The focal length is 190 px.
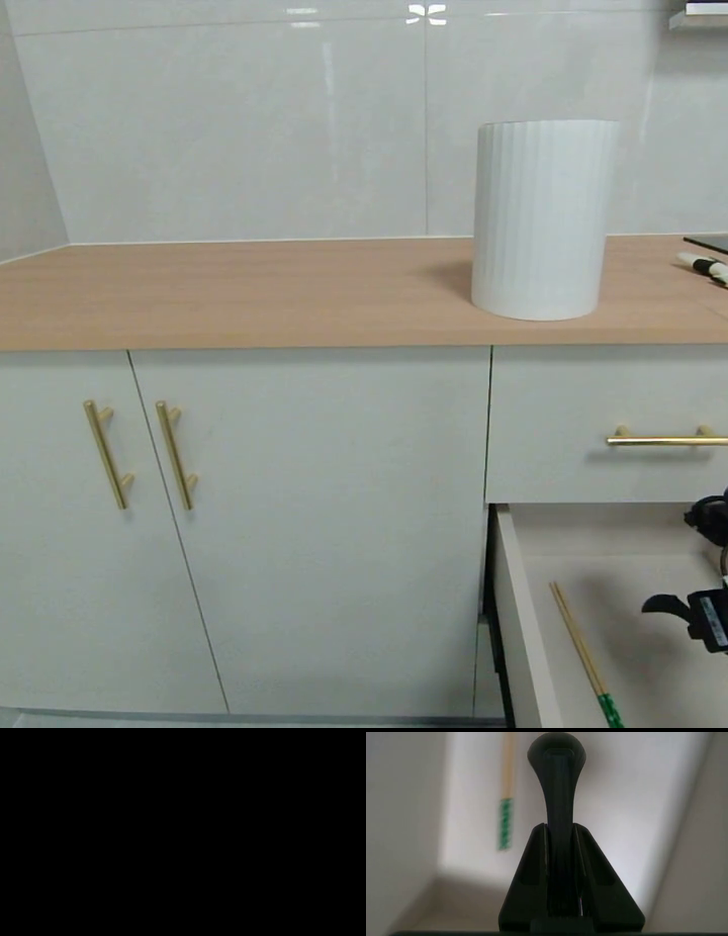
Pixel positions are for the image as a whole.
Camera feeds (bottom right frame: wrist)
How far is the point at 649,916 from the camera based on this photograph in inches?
10.45

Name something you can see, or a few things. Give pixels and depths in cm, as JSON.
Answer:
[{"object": "chopsticks", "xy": [506, 800], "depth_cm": 27.0}, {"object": "drawer floor", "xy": [621, 816], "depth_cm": 25.3}]

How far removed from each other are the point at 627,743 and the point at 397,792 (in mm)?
278

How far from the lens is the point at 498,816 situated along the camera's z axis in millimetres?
276

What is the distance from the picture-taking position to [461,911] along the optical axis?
11.87 inches

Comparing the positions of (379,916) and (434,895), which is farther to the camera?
(434,895)

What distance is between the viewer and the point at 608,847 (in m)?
0.261

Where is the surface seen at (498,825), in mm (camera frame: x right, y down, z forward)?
(-70, -13, 278)

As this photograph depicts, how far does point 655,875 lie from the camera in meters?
0.259

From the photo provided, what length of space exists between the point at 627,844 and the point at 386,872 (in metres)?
0.297

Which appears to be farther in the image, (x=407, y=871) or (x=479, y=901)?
(x=479, y=901)

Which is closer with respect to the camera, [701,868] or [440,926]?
[701,868]

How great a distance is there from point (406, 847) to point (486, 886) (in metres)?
0.125

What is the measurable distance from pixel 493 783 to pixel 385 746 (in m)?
0.122

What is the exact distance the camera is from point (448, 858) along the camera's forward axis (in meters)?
0.291

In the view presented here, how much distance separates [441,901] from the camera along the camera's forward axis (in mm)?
301

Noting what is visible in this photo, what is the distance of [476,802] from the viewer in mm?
273

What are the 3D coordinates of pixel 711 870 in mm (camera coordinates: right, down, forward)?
(176, 39, 191)
